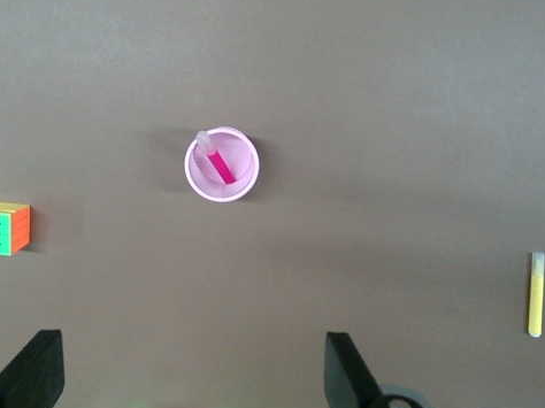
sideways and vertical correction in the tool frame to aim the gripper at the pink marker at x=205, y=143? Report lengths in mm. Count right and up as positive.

(-12, 87)

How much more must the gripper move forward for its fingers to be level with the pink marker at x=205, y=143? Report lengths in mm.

382

